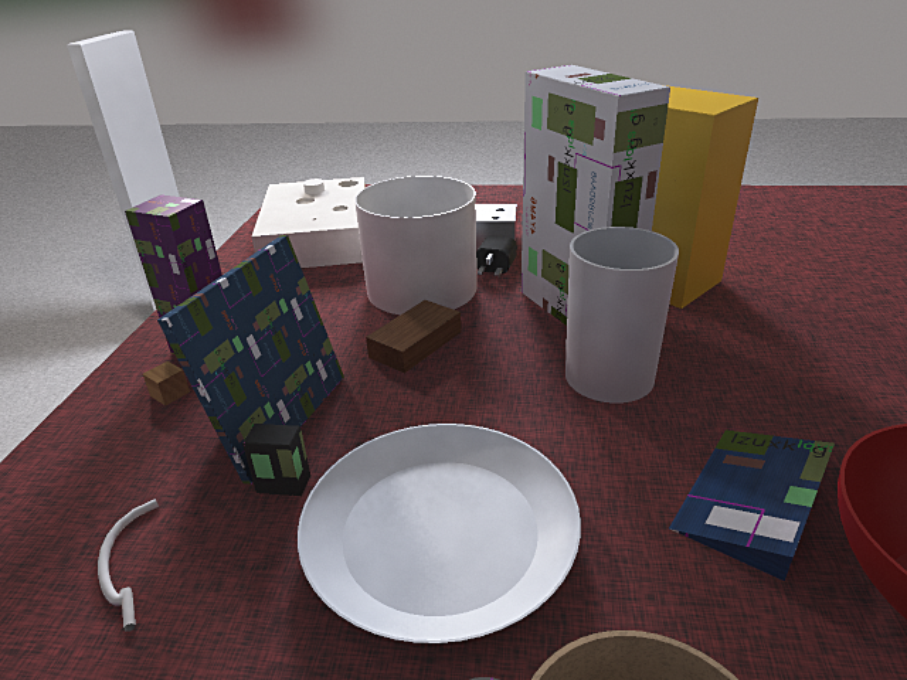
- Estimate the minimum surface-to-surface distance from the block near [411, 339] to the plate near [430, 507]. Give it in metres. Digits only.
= 0.11
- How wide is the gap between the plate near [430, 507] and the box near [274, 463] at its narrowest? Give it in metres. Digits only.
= 0.02
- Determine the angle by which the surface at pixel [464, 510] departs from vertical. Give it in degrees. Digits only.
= 90
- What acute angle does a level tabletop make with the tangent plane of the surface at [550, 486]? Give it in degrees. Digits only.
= 32
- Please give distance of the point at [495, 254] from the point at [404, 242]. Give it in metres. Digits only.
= 0.16
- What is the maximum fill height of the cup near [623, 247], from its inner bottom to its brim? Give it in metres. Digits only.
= 0.13
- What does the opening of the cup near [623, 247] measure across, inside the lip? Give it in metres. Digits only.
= 0.09
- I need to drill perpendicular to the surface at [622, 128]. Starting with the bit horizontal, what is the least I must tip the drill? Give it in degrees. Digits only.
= 0
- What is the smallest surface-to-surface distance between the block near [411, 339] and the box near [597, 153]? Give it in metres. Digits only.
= 0.11
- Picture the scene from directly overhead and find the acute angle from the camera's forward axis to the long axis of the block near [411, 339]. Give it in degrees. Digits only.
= 39
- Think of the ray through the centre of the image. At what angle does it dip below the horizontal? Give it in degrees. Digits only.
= 32
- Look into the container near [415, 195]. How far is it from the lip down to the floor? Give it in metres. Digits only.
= 0.11
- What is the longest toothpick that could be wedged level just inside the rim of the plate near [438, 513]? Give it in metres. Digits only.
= 0.20
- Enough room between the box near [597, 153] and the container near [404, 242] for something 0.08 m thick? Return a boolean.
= false
